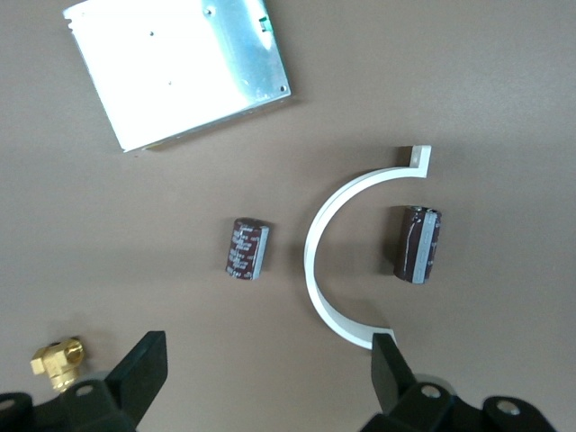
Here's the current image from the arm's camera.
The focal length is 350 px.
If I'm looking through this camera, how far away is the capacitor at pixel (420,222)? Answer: 11.1 in
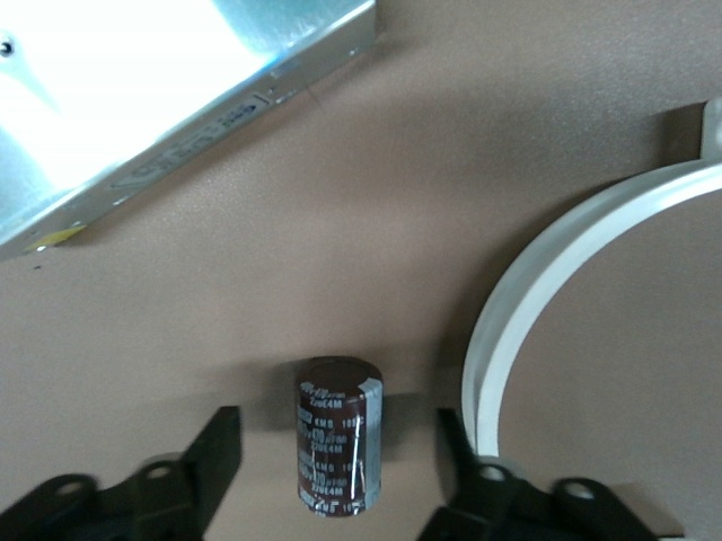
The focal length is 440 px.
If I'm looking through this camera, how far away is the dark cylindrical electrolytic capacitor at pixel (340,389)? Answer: 5.4 in
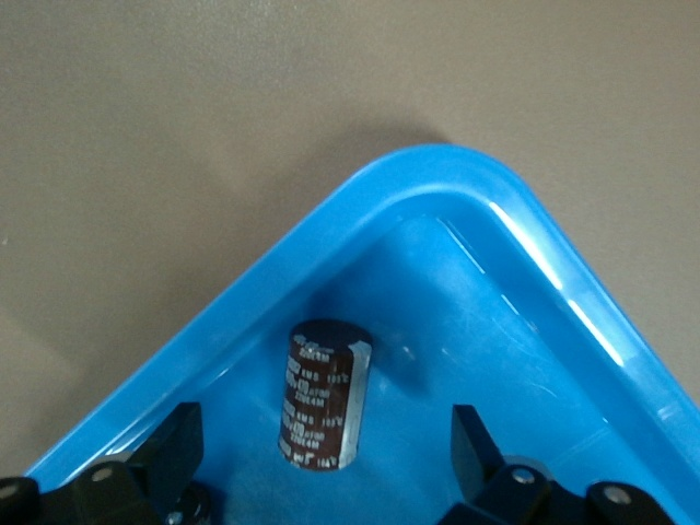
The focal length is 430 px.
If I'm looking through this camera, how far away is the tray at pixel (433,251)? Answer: 6.1 in
